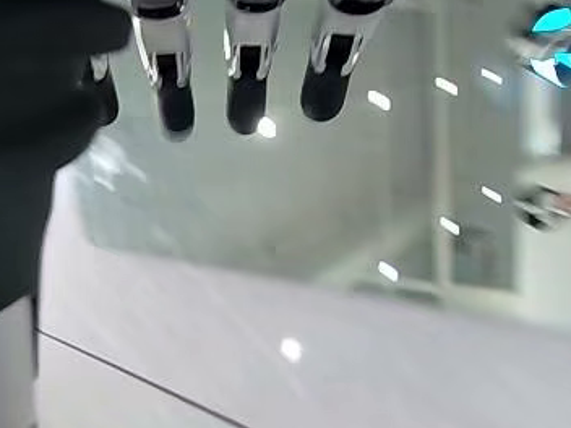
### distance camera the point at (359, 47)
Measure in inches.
6.3in.

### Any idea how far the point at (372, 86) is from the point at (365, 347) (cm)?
26.0cm.

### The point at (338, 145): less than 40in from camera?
Yes.

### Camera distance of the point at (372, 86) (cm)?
48.3cm.

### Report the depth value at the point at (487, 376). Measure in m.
0.474m.

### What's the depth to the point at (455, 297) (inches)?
18.8in.

